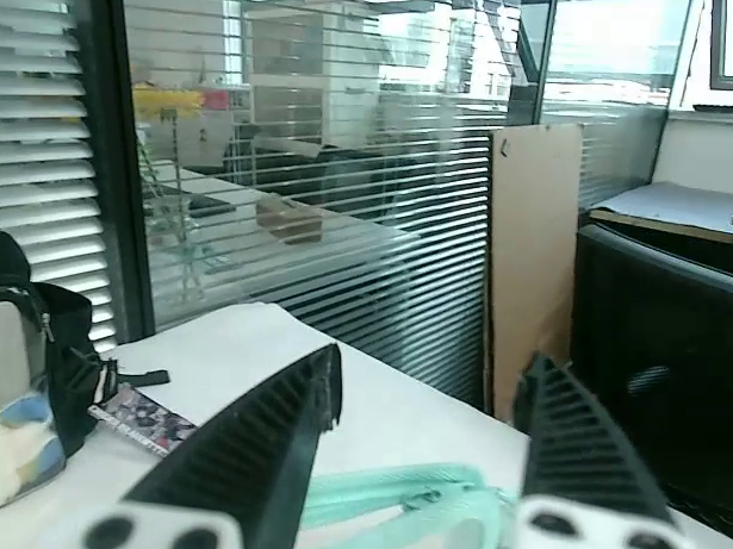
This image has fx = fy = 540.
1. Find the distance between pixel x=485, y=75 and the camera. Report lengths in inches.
About 40.6 in.
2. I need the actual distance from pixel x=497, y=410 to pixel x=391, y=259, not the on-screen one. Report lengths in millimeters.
Close to 424 mm.
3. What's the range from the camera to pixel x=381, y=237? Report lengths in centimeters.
Approximately 97.9 cm.
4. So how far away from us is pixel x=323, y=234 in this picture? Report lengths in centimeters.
Its depth is about 88.7 cm.
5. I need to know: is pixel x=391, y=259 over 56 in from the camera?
no
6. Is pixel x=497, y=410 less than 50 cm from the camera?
no
